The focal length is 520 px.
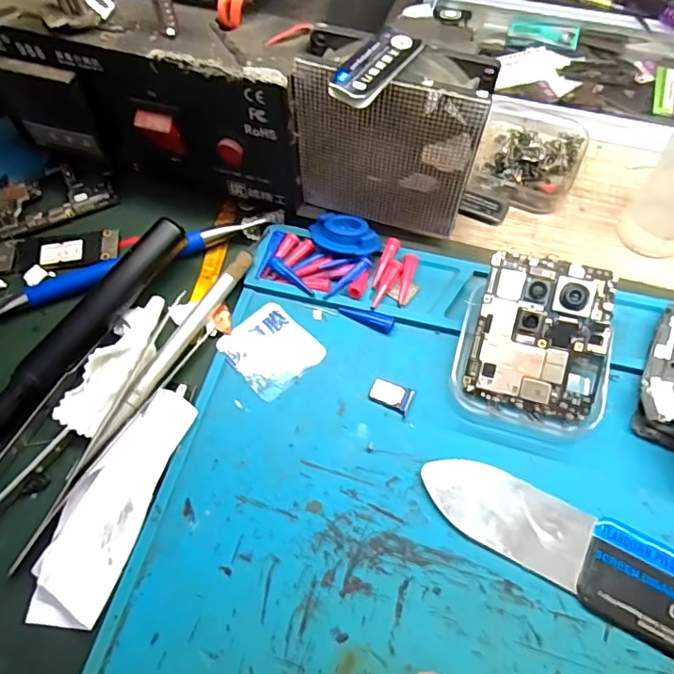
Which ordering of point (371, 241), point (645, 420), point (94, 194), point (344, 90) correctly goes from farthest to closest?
1. point (94, 194)
2. point (371, 241)
3. point (645, 420)
4. point (344, 90)

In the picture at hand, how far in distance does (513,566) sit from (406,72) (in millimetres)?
195

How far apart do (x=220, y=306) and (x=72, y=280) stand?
79mm

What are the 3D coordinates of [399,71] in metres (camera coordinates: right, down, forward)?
(0.024, -0.103, 0.203)

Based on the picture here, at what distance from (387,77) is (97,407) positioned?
0.180 metres

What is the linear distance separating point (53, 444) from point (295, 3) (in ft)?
0.715

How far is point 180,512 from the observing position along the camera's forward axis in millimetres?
212

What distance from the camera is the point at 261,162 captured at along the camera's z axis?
0.820 feet

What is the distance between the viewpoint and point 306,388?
23.7cm

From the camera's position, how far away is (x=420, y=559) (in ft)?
0.666

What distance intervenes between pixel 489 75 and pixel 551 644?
0.718 feet

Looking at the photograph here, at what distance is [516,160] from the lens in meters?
0.281

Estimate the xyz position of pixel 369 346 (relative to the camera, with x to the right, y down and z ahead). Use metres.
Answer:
(0.015, 0.005, 0.246)

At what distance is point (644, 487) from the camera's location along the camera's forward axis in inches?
8.40

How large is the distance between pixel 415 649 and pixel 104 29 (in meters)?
0.275

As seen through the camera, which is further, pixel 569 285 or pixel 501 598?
pixel 569 285

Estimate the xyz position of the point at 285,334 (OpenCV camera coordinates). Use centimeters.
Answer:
(-2.4, -0.1, 24.9)

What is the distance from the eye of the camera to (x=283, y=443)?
0.740 ft

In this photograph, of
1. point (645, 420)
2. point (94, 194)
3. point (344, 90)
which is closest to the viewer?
point (344, 90)

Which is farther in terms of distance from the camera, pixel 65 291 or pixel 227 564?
pixel 65 291

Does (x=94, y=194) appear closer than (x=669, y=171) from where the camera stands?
No

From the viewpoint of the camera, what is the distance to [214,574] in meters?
0.201

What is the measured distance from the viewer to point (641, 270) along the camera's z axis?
0.871 feet
